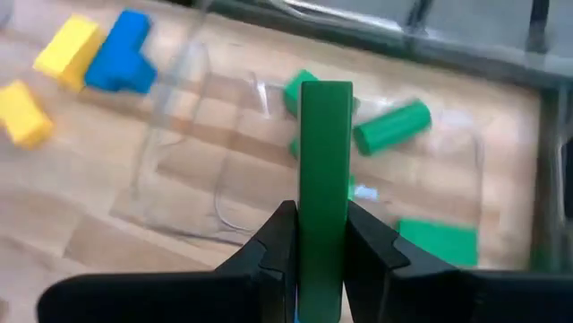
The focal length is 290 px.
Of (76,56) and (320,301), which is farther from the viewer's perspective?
(76,56)

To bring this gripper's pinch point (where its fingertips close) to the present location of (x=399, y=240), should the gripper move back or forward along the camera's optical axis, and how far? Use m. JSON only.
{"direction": "back", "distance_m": 0.037}

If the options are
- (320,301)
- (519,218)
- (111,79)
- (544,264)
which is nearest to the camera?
(320,301)

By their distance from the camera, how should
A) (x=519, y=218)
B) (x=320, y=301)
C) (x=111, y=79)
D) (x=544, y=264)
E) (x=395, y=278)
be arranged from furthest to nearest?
1. (x=111, y=79)
2. (x=519, y=218)
3. (x=544, y=264)
4. (x=320, y=301)
5. (x=395, y=278)

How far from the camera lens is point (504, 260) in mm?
238

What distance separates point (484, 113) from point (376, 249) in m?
0.277

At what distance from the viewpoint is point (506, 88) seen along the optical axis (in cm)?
28.5

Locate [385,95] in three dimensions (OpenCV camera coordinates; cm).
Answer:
(9.2, -6.6, 28.6)

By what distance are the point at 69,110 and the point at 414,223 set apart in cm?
34.1

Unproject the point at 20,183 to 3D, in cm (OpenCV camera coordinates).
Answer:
(-25.3, 1.9, 26.7)

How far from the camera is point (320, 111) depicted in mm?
81

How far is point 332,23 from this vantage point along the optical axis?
0.977 ft

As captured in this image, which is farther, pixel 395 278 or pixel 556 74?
pixel 556 74

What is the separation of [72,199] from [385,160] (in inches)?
11.35

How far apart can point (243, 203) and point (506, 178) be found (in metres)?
0.237

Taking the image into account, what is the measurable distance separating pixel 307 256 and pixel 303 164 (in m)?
0.028

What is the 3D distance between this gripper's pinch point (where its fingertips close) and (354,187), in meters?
0.157

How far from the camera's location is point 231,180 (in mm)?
264

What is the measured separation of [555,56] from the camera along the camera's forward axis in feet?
0.945

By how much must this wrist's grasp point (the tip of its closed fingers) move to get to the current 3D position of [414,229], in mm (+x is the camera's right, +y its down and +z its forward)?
(86, 34, 119)

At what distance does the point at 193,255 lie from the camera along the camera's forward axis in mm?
246

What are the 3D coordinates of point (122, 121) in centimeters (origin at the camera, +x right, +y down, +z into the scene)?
(-16.7, -4.0, 28.4)

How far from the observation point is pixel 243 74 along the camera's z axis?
297 mm

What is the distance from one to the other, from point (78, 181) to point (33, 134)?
0.063 m

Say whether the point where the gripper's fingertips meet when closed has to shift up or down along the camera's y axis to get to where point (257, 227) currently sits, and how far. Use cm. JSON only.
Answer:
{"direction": "down", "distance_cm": 3.7}

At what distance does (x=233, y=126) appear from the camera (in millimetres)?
280

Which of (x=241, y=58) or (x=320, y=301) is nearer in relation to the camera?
(x=320, y=301)
